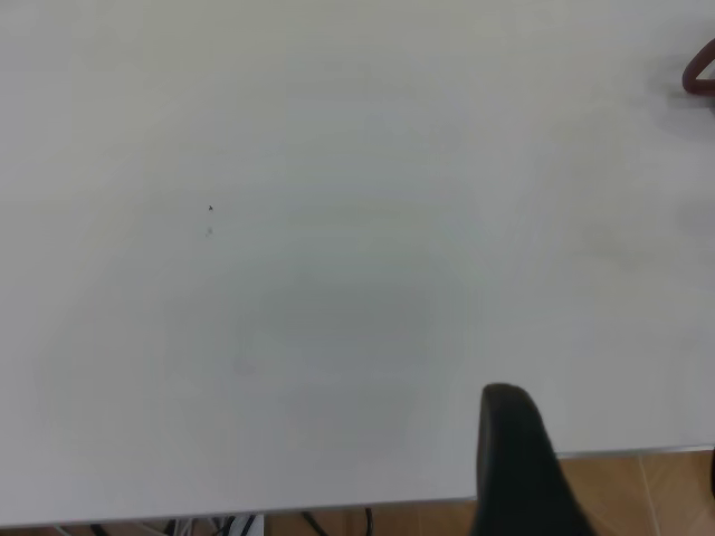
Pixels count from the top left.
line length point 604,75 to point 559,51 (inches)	1.8
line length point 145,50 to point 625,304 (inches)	18.2
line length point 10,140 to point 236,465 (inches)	13.6
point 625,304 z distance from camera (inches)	20.0
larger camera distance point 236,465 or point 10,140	point 10,140
